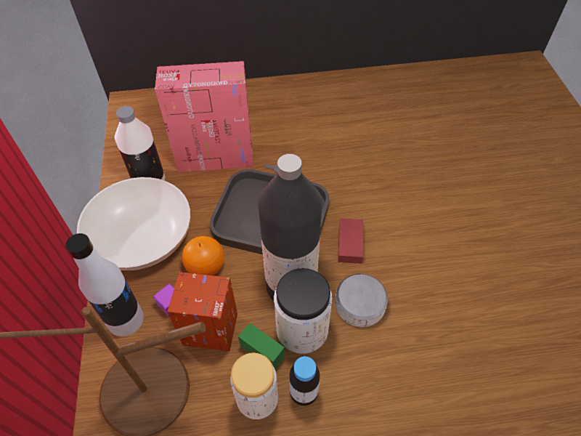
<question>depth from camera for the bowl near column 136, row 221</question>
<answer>95.9 centimeters</answer>
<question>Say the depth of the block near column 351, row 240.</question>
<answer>90.7 centimeters</answer>
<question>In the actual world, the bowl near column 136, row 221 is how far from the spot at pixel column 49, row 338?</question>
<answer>61.7 centimeters</answer>
